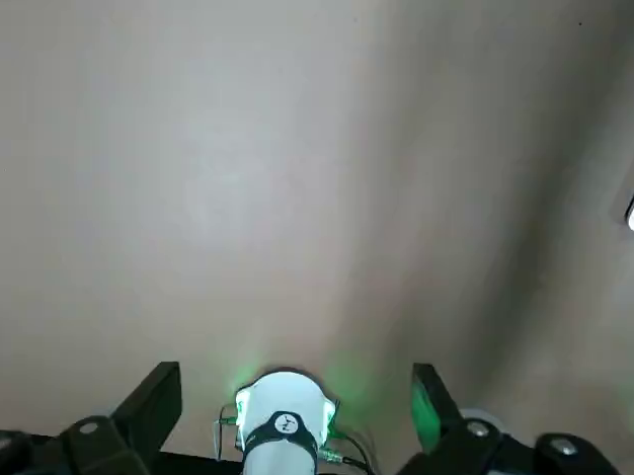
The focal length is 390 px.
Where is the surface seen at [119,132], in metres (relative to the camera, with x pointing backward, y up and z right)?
(-0.574, 0.154, -0.288)

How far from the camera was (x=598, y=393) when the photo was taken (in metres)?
0.74

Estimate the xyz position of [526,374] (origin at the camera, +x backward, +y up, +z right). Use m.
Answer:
(-0.726, -0.257, 0.393)

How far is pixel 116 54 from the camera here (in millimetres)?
536

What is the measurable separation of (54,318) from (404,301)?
0.61 metres

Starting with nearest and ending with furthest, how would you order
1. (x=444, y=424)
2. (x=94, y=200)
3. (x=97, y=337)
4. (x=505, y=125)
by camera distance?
(x=444, y=424), (x=505, y=125), (x=94, y=200), (x=97, y=337)

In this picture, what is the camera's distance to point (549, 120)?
22.19 inches

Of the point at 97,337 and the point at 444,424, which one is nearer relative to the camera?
the point at 444,424

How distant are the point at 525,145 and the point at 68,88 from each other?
66.2cm

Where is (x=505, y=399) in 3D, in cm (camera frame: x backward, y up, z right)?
(-74.8, -31.4, 36.6)

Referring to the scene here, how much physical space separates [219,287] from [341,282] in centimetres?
20.7

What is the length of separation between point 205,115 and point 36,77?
234 mm

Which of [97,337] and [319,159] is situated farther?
[97,337]

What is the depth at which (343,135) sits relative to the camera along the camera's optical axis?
57.3 centimetres

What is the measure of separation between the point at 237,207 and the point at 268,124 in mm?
136

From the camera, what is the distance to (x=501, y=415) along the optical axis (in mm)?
762

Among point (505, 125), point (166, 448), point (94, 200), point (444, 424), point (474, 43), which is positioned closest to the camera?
point (444, 424)

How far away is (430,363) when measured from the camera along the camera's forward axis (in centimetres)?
71.7

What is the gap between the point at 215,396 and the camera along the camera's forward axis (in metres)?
0.75

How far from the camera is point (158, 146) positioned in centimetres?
58.0

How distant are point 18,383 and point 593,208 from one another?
106.1cm

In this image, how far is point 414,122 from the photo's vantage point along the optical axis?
22.27 inches

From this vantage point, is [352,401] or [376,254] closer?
[376,254]
